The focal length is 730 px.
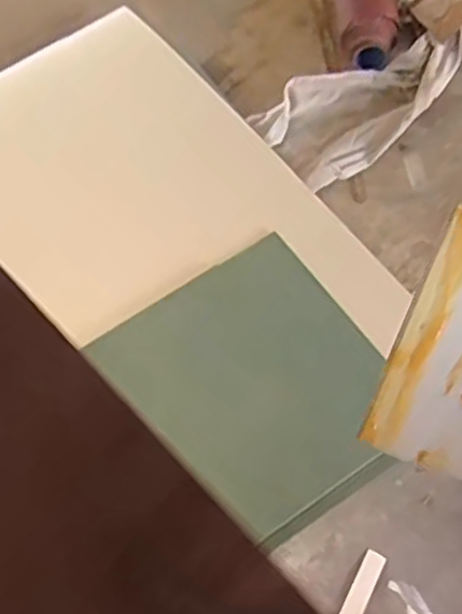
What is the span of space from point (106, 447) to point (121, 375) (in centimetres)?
23.6

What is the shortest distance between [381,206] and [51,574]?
48.8 cm

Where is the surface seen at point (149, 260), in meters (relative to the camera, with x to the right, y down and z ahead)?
(-0.077, -0.040, 0.752)

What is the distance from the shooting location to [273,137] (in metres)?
0.817

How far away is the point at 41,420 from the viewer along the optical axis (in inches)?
15.86

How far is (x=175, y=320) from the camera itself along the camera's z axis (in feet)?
2.233

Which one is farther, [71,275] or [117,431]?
[71,275]

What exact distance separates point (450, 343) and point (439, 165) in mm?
401

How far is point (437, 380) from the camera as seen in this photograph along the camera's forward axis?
42.9 cm

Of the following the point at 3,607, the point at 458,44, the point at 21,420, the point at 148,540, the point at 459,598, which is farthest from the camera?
the point at 459,598

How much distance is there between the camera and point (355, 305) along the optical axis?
2.257 feet

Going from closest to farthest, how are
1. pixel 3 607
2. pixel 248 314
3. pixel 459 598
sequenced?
pixel 3 607 → pixel 248 314 → pixel 459 598

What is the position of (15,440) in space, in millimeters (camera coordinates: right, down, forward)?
(-113, 73, 401)

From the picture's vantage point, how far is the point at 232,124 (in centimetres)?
78.3

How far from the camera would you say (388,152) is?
2.616 ft

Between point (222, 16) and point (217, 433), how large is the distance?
53.7 cm

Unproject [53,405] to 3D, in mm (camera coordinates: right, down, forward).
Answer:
(-93, 54, 401)

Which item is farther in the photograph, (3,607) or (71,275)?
(71,275)

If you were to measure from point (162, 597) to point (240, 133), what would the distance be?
459 millimetres

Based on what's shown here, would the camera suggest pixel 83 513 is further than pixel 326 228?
No

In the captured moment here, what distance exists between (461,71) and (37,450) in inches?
26.25

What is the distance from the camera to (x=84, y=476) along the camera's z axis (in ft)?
1.442

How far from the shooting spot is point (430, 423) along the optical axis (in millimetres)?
428
